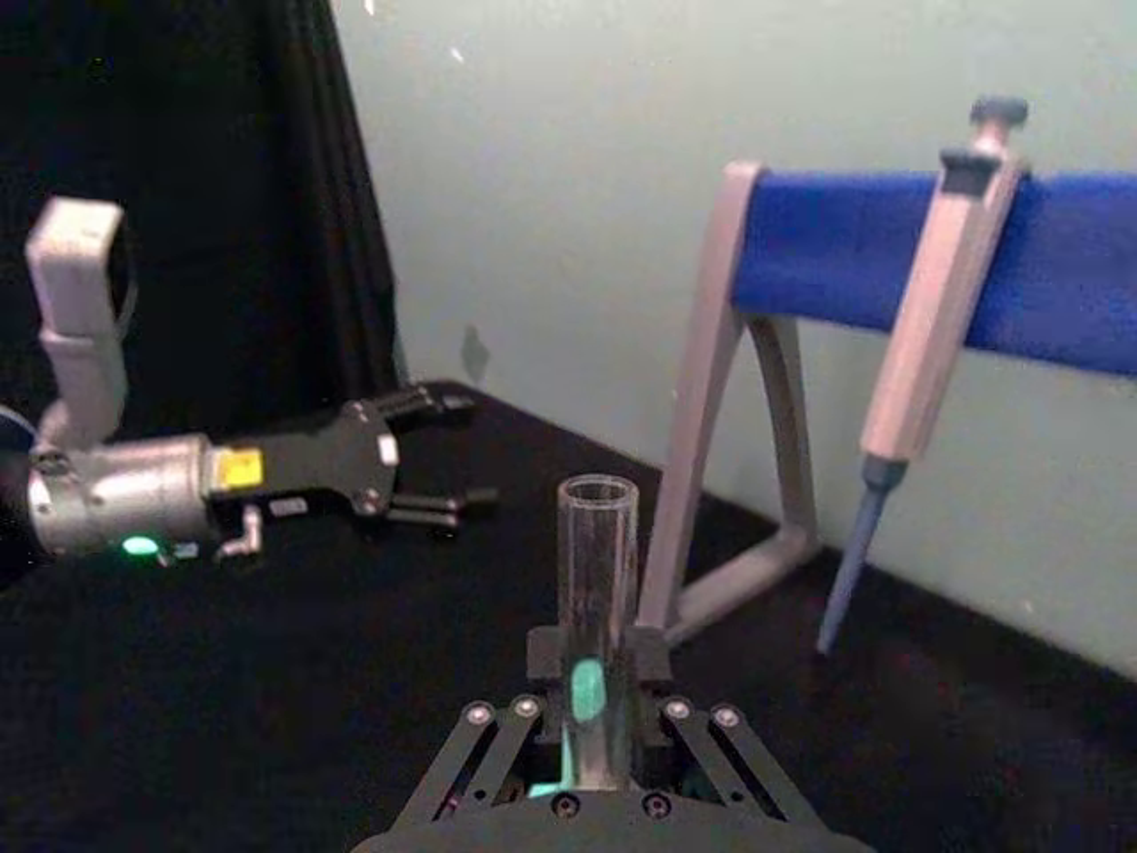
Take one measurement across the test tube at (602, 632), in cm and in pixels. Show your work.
Actual span: about 1.3 cm
Opposite edges: (562, 632), (626, 632)
Apparent span = 626 - 562 = 64 px
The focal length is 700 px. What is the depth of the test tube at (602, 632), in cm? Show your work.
Depth = focal length * actual span / apparent span = 700 * 1.3 / 64 = 14.2 cm
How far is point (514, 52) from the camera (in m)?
0.631
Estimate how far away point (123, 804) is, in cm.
34.0
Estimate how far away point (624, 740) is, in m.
0.142
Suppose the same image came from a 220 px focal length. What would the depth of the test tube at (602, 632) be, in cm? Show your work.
Depth = focal length * actual span / apparent span = 220 * 1.3 / 64 = 4.5 cm
